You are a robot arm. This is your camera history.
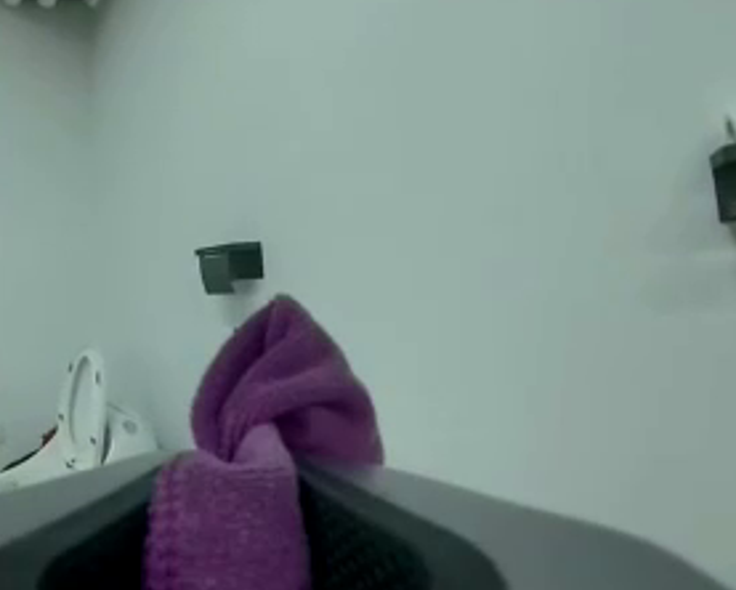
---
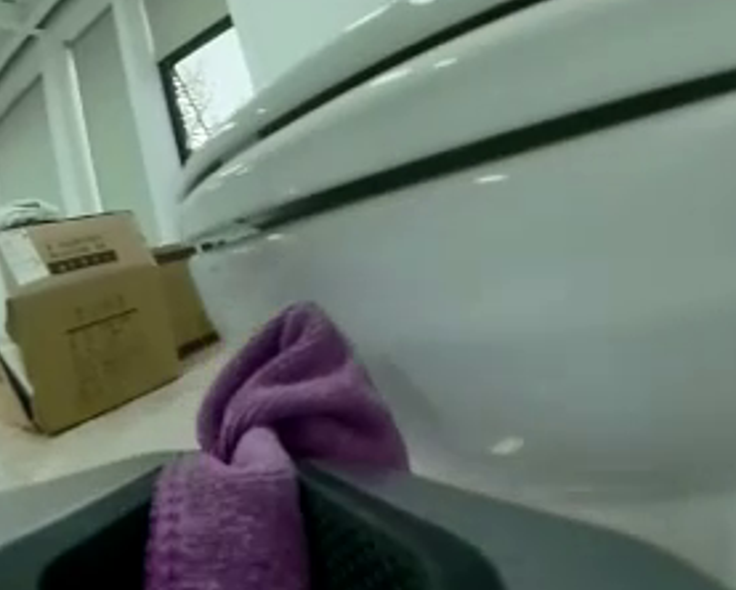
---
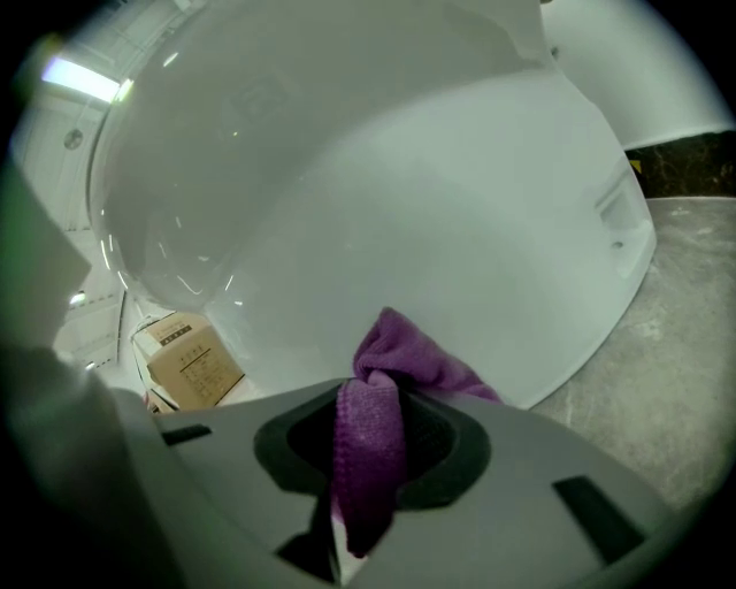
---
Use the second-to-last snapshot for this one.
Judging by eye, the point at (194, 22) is 2.01 meters from the camera.
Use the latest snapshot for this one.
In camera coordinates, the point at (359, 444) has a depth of 0.06 meters.
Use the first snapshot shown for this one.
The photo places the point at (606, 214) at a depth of 0.66 meters.
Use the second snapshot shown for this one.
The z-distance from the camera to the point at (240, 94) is 2.11 meters.
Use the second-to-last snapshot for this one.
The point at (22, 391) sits 0.88 meters from the camera.
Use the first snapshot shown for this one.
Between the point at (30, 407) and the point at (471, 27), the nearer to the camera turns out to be the point at (471, 27).
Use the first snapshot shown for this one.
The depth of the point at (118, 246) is 1.50 meters.
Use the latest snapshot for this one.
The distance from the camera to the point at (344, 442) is 0.06 meters.
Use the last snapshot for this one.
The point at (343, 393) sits 0.08 meters from the camera.
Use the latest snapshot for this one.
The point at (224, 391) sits 0.86 meters from the camera.
